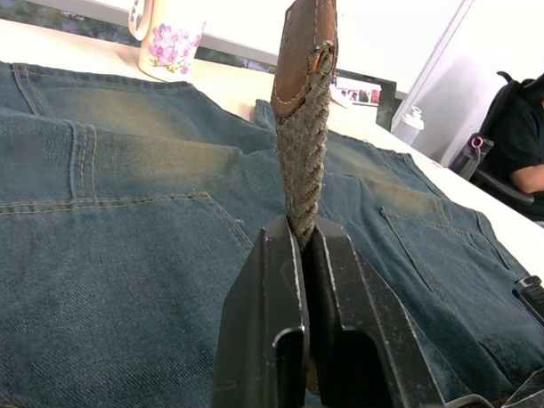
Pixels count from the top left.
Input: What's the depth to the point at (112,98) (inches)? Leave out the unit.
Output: 12.6
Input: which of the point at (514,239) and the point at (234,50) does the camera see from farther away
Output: point at (234,50)
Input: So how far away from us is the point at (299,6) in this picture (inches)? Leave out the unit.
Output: 3.9
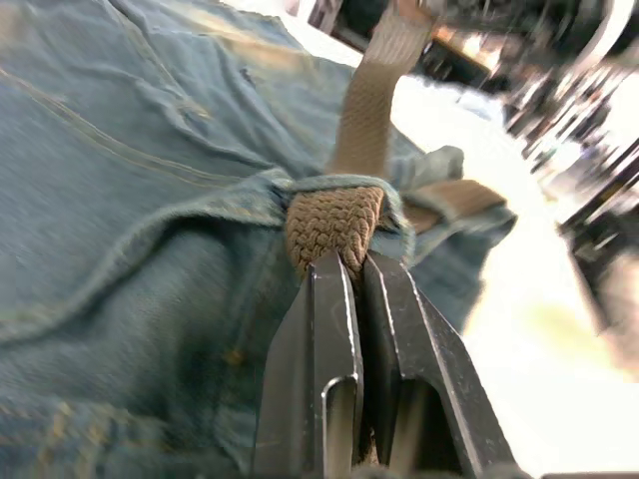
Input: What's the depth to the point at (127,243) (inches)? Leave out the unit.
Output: 5.9
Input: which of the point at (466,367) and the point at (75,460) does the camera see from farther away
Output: point at (75,460)
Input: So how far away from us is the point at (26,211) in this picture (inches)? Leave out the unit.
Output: 5.9
